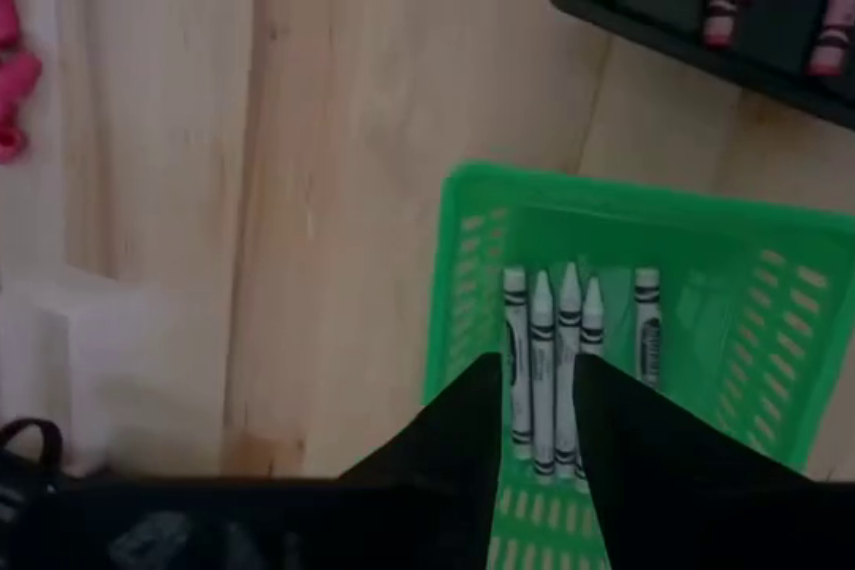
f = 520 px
<question>A scan reads the image's pixels row by row starting from the top. Which does it reach first, the white crayon seen at (x=516, y=309) or the red crayon seen at (x=833, y=56)?</question>
<answer>the red crayon</answer>
<question>Suppose the red crayon seen at (x=833, y=56) and the white crayon seen at (x=516, y=309) swapped positions. From the camera's view, which side of the white crayon seen at (x=516, y=309) would the red crayon seen at (x=833, y=56) sit on, right or left?</question>
<answer>left</answer>
<question>Measuring horizontal pixel position from the image's left edge, is the red crayon seen at (x=833, y=56) nearer to that edge than the white crayon seen at (x=516, y=309)?</question>
<answer>no</answer>
<question>If detections are sorted by top-left-origin y in descending order, which comes first, the red crayon seen at (x=833, y=56) or the white crayon seen at (x=516, y=309)?</question>
<answer>the white crayon</answer>
